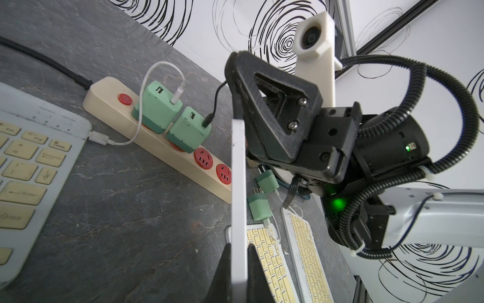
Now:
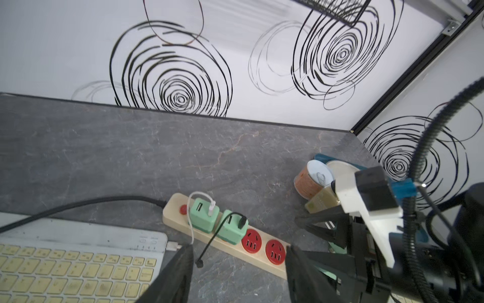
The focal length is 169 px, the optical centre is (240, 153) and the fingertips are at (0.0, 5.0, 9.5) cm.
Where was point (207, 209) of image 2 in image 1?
[171, 95]
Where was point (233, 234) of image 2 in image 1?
[194, 133]
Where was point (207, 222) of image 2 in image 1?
[167, 109]
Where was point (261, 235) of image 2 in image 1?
[213, 157]
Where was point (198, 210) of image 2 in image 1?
[158, 92]
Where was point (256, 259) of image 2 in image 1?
[207, 174]
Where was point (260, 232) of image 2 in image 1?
[211, 155]
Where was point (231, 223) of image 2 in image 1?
[194, 119]
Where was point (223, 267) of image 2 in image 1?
[168, 179]
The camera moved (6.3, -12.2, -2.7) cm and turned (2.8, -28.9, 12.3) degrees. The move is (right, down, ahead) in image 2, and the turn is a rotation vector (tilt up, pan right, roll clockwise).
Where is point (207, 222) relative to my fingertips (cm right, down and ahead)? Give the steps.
In image 1: (167, 109)
Lens distortion: small, but non-square pixels can throw off triangulation
Depth by eye ≈ 24.4 cm
Right of the camera ≈ -4.8 cm
Down from the camera ≈ 9.3 cm
Offset = (right, down, depth) − fingertips = (-4.8, 9.3, 24.4) − (0.0, 5.0, 9.5) = (-4.8, 4.3, 14.9) cm
Would closing now pinch that exact spot? no
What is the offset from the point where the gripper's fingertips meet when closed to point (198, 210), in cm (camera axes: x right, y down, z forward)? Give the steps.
In image 1: (158, 92)
Lens distortion: small, but non-square pixels can throw off triangulation
Depth by eye ≈ 24.5 cm
Right of the camera ≈ -6.1 cm
Down from the camera ≈ 7.7 cm
Offset = (right, down, depth) − fingertips = (-6.1, 7.7, 24.5) − (0.0, 5.0, 9.5) = (-6.1, 2.7, 15.0) cm
Would closing now pinch that exact spot? no
